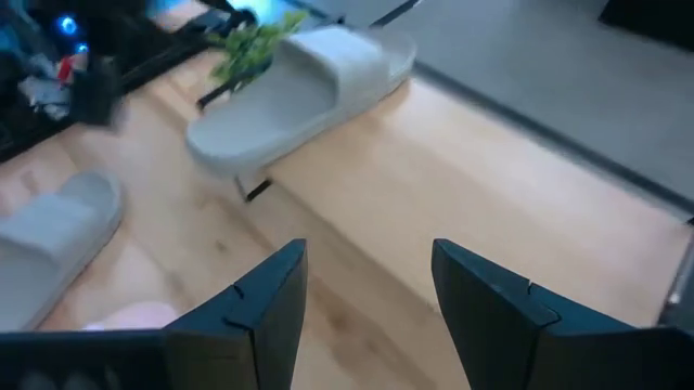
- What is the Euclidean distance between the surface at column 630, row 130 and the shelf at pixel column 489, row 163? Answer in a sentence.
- From the surface at column 630, row 130 to the shelf at pixel column 489, row 163 it is 1.859 metres.
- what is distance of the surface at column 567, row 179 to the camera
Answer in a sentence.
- In camera coordinates, the surface at column 567, row 179 has a depth of 0.323 metres.
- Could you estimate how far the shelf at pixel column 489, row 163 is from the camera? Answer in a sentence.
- The image puts the shelf at pixel column 489, row 163 at a depth of 0.336 metres.
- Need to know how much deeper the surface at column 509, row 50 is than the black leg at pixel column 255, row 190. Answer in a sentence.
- Seen from the camera, the surface at column 509, row 50 lies further off than the black leg at pixel column 255, row 190 by about 1.551 metres.
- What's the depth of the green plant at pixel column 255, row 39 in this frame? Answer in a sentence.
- From the lens, the green plant at pixel column 255, row 39 is about 0.459 metres away.
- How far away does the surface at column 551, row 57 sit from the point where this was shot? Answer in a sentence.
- Looking through the camera, the surface at column 551, row 57 is about 1.998 metres away.
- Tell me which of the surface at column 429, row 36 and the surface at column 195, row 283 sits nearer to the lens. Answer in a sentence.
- Of the surface at column 195, row 283 and the surface at column 429, row 36, the one nearer the lens is the surface at column 195, row 283.
